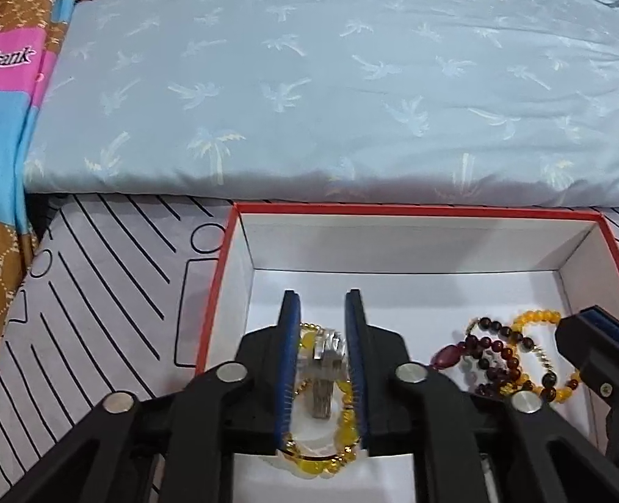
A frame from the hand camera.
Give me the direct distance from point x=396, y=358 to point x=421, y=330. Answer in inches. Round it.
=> 6 in
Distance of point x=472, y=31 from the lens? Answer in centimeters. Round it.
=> 38 cm
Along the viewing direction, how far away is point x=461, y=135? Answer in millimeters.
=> 266 mm
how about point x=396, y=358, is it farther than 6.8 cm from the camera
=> Yes
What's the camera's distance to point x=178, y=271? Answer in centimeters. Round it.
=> 24 cm
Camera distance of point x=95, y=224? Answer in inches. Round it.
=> 10 in
